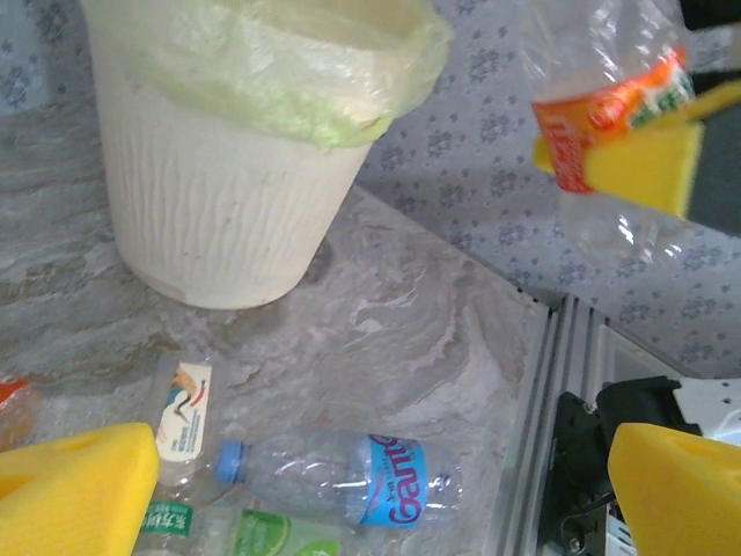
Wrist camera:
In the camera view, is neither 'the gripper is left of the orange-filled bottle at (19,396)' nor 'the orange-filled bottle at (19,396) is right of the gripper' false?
no
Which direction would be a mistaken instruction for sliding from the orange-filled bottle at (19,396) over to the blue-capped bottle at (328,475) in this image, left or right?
left
